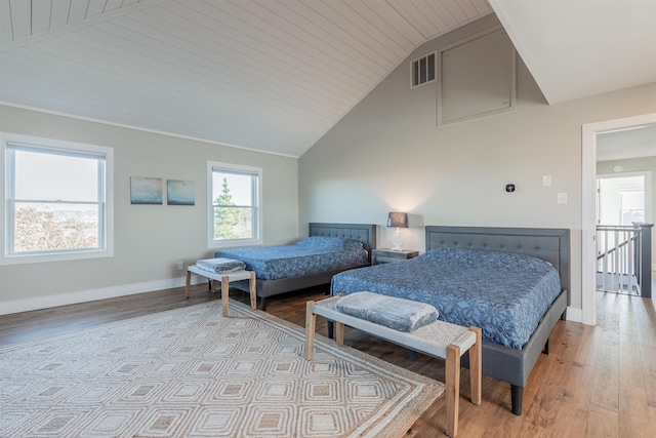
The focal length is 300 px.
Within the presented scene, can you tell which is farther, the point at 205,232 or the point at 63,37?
the point at 205,232

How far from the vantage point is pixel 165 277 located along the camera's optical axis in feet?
15.3

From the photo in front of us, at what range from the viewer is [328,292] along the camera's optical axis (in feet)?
15.1

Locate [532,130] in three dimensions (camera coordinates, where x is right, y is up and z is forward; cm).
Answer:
(235, 101, 347)

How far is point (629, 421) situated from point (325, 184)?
15.8 ft

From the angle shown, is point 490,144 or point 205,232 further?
point 205,232

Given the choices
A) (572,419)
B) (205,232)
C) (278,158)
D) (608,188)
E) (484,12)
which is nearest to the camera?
(572,419)

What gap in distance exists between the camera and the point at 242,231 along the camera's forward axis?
5.62 m

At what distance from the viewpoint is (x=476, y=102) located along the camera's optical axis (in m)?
3.89

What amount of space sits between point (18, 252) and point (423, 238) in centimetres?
515

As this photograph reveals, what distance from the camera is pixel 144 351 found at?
8.41 feet

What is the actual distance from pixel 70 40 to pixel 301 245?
12.6ft

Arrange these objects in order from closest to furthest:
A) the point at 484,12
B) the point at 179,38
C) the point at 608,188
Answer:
1. the point at 179,38
2. the point at 484,12
3. the point at 608,188

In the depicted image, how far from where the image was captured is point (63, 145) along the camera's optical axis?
3.80m

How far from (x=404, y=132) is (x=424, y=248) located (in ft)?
5.81

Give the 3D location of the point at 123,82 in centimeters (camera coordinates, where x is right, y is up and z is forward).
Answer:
(-240, 160, 356)

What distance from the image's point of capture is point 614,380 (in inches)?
83.1

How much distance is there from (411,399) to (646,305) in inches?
153

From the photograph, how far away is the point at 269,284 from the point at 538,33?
11.2 feet

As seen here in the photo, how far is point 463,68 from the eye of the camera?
13.1 ft

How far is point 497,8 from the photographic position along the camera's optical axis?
6.09ft

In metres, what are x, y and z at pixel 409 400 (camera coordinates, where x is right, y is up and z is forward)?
(0.50, -1.12, 1.87)

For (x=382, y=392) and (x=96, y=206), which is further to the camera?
(x=96, y=206)
